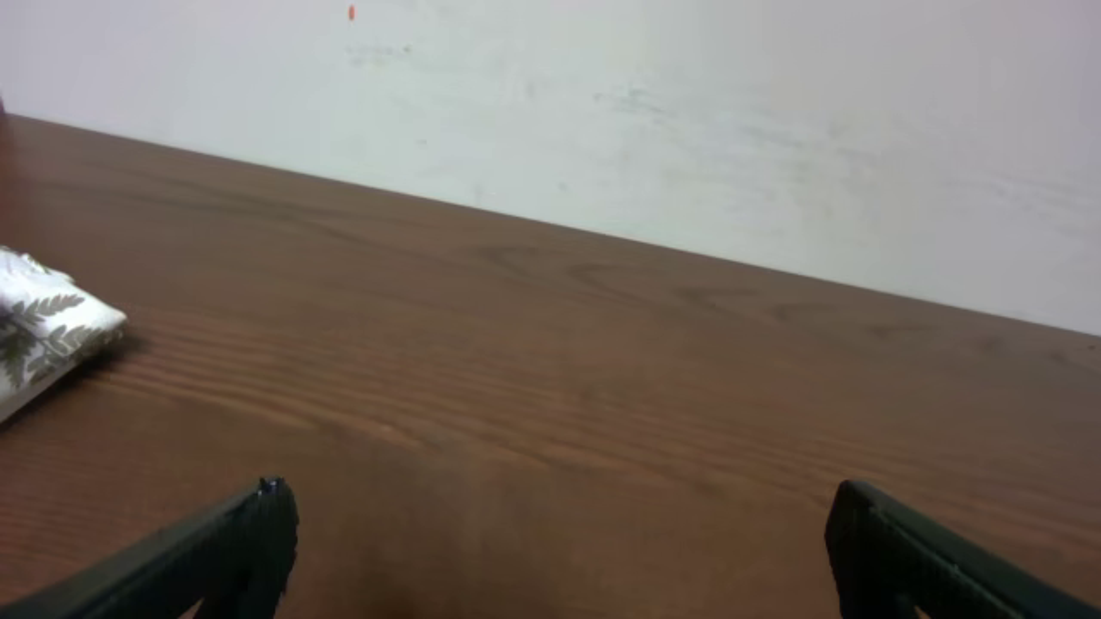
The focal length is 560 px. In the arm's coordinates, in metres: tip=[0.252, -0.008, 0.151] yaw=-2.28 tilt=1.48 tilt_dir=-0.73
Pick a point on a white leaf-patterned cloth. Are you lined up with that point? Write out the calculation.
White leaf-patterned cloth: pixel (42, 327)
Where the gripper would land if it went straight down: below the picture
Error right in the picture ≈ -0.231 m
Error up in the picture ≈ 0.160 m
Picture right, in the arm's axes = (cos(yaw), sin(yaw)) = (cos(-2.28), sin(-2.28)) = (-0.651, -0.759)
Picture up, in the arm's axes = (-sin(yaw), cos(yaw)) = (0.759, -0.651)
Move = error right · picture right + error up · picture up = -0.231 · (-0.651, -0.759) + 0.160 · (0.759, -0.651) = (0.272, 0.071) m
Goal = tip + move = (0.252, -0.008) + (0.272, 0.071) = (0.524, 0.063) m
Distance to move = √(0.272² + 0.071²) = 0.281 m
Lined up (within 0.02 m)? 0.281 ≥ 0.02, so no
